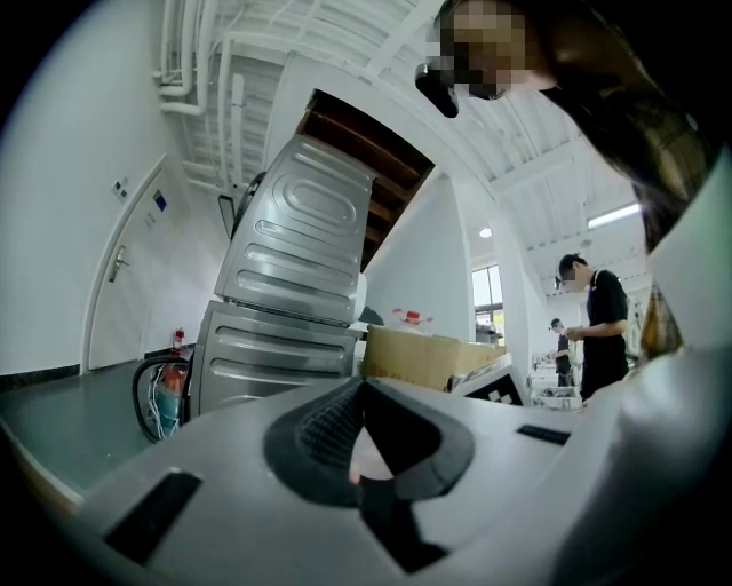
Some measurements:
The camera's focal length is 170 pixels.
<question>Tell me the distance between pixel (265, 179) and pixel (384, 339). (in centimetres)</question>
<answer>86.1 centimetres.</answer>
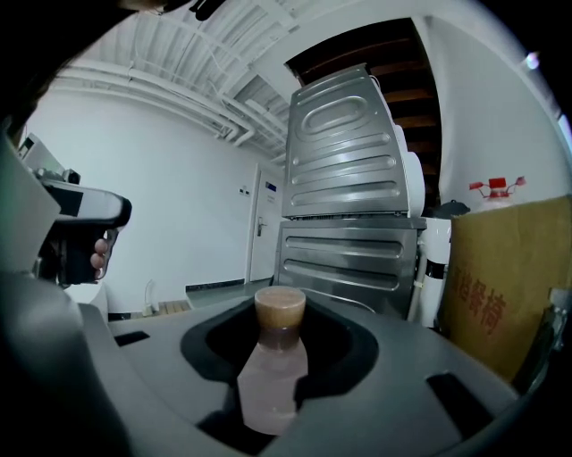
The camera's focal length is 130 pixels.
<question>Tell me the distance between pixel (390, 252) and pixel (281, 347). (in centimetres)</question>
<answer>37.9 centimetres.</answer>
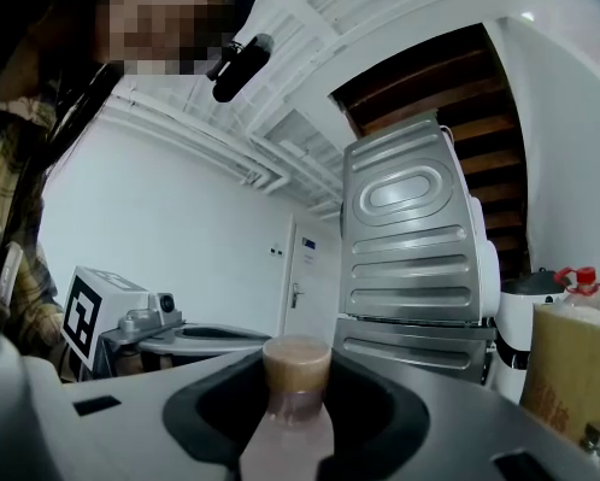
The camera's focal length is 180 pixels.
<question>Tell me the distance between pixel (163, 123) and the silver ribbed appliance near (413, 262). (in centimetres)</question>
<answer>216.1 centimetres.</answer>
